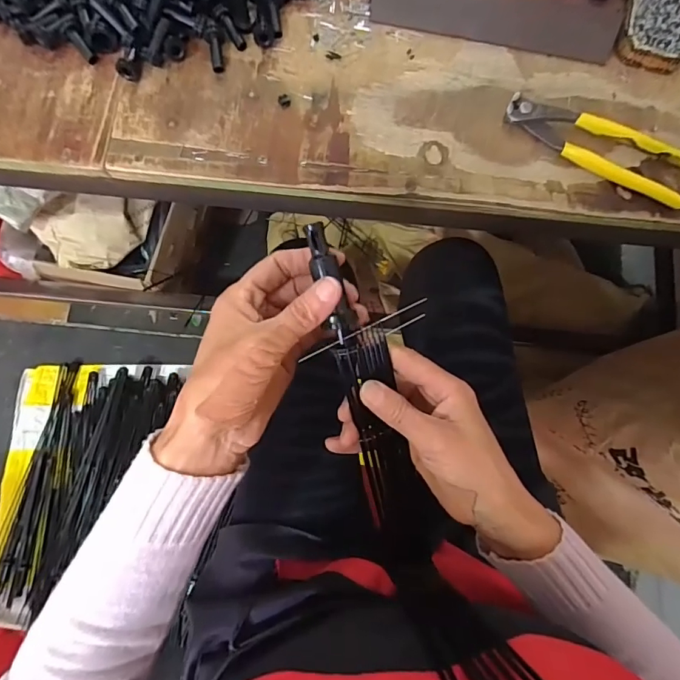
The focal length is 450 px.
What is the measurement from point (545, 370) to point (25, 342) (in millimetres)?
1250

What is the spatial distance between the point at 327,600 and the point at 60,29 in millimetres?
543

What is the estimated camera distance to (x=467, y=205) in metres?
0.38

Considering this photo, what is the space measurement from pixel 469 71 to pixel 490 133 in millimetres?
62

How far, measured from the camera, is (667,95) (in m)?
0.38

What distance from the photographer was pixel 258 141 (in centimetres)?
38.5

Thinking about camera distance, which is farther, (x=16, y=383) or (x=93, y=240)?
(x=16, y=383)

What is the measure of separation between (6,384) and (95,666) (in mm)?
1015

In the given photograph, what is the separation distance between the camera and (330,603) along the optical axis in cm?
39.6

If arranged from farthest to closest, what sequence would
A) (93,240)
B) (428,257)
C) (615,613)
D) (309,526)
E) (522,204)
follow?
(93,240) > (428,257) > (309,526) > (522,204) > (615,613)

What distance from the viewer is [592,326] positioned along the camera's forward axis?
3.318ft

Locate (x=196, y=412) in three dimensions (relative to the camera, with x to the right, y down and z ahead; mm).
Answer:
(-80, 41, 256)

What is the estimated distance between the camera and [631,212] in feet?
1.20

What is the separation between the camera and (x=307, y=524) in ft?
1.39

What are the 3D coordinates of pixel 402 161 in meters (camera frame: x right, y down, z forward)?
(0.054, -0.153, 0.380)

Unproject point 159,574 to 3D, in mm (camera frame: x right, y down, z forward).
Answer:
(-113, 148, 292)

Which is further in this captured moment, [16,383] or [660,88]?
[16,383]

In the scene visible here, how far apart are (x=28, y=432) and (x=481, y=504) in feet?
3.66

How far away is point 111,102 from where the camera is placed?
39.2cm

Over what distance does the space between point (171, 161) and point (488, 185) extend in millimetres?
270

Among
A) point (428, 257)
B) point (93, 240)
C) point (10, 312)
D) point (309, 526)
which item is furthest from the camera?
point (10, 312)

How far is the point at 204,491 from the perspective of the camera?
0.28 metres

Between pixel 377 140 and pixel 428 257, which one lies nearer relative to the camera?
pixel 377 140
